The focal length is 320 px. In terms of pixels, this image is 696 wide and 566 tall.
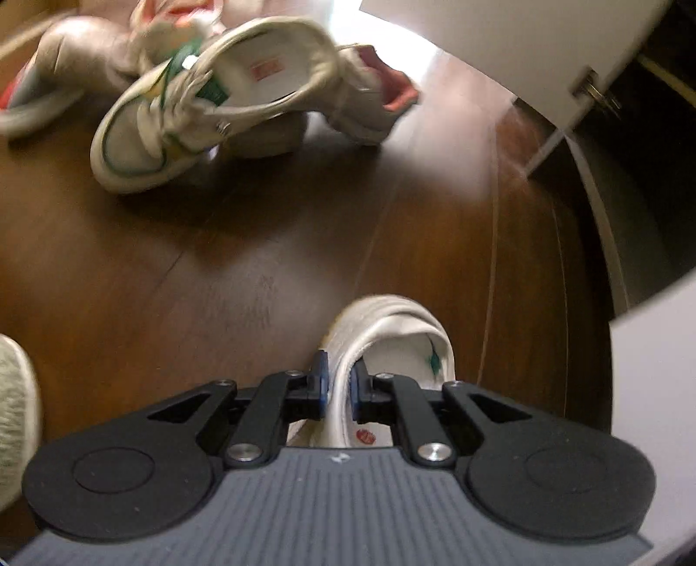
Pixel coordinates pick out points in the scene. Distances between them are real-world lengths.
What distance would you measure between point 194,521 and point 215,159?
0.939 feet

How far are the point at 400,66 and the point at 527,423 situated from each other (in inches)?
23.44

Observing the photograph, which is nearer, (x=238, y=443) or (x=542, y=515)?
(x=542, y=515)

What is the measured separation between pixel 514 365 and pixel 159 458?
0.297 meters

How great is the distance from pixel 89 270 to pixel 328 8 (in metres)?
0.768

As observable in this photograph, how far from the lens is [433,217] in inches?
12.42

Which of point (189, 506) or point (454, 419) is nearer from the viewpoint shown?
point (189, 506)

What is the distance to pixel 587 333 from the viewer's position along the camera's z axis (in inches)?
12.78

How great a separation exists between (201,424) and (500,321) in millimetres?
285

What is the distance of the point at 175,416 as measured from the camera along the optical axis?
0.069 metres

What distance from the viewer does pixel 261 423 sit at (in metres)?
0.067

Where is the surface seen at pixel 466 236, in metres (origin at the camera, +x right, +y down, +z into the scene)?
(0.126, -0.052, 0.318)

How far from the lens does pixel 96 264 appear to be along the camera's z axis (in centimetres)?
18.5

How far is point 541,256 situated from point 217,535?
1.359 feet

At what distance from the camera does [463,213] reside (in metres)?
0.334

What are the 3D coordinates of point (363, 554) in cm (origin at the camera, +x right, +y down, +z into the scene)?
(0.3, 3.7, 3.4)

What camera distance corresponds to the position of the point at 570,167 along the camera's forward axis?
44.9cm

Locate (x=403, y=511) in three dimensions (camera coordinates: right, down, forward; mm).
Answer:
(9, 36, 42)

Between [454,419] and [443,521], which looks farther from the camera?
[454,419]

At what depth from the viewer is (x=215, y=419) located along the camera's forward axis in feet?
0.226

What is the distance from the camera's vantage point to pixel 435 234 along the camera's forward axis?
0.999ft
